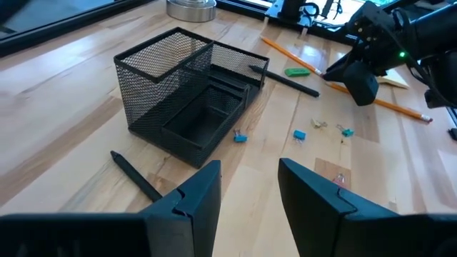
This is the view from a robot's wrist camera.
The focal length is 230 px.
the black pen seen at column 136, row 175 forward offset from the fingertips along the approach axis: 11.0 cm
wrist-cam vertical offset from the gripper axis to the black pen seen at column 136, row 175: down by 6.8 cm
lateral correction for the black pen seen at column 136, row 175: left
